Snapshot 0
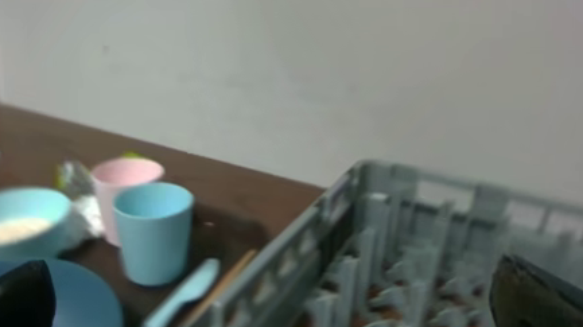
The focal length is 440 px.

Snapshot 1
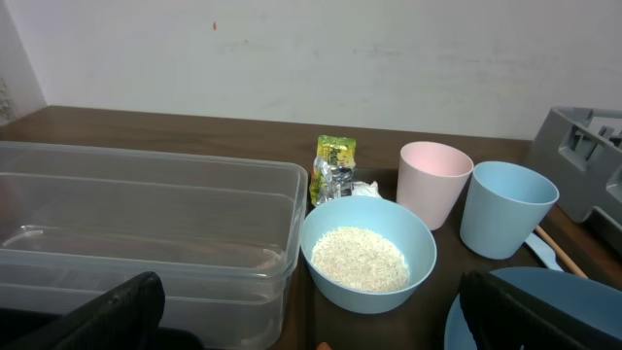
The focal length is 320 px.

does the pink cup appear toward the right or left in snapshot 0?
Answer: left
